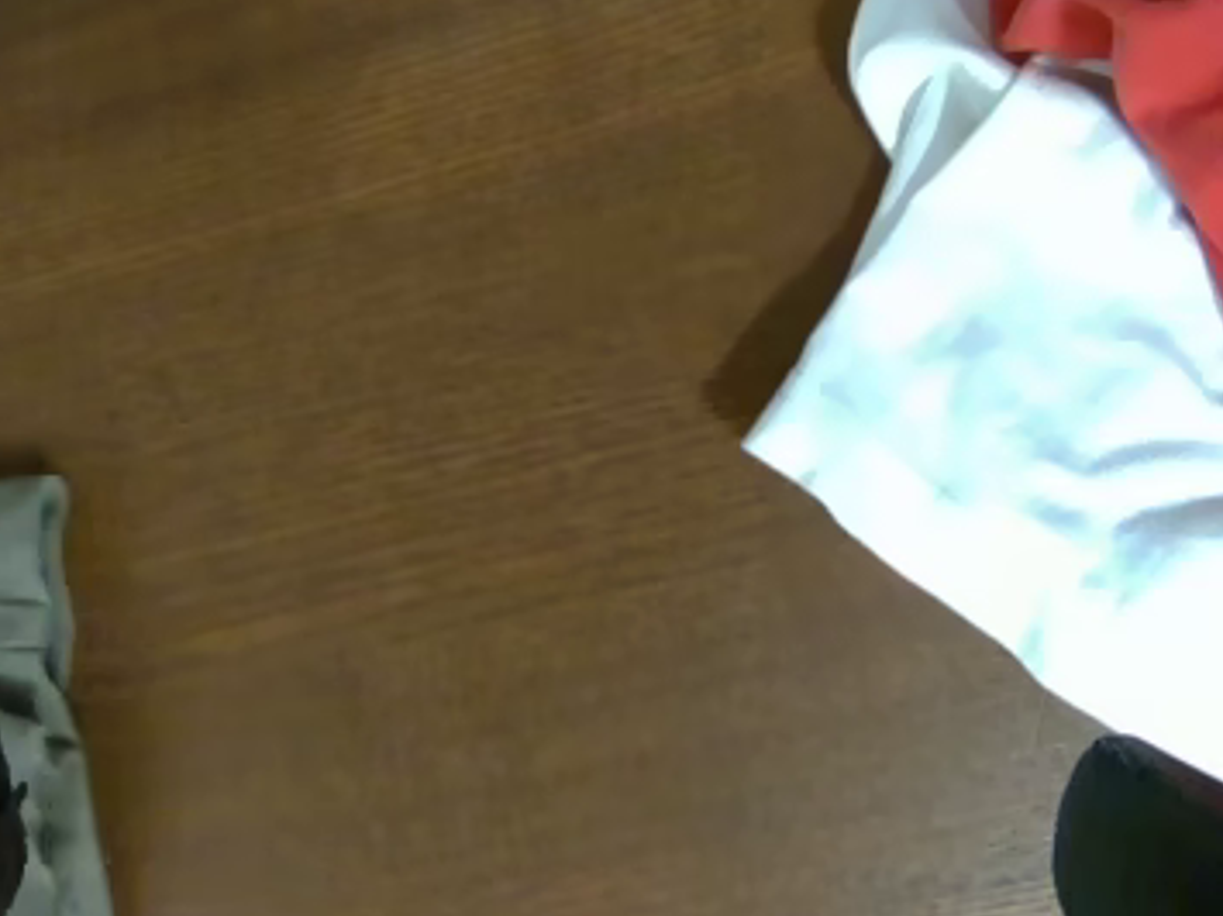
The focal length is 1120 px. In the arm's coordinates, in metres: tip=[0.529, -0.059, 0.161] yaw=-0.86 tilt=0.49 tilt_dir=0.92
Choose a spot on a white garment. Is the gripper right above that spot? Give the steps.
White garment: at (1024, 428)
Spot straight below the gripper: (617, 565)
Offset right in the picture ~ 0.086 m
Offset up in the picture ~ 0.032 m
Picture right, in the arm's axes = (cos(yaw), sin(yaw)) = (cos(-0.86), sin(-0.86)) = (0.652, -0.758)
Picture up, in the arm's axes = (-sin(yaw), cos(yaw)) = (0.758, 0.652)
Move = offset right * picture right + offset up * picture up = 0.086 * (0.652, -0.758) + 0.032 * (0.758, 0.652) = (0.080, -0.044) m
Target = tip + move = (0.529, -0.059) + (0.080, -0.044) = (0.609, -0.103) m
Length of the move = sqrt(0.080**2 + (-0.044)**2) = 0.091 m
Lined up (within 0.02 m)? 0.091 >= 0.02, so no
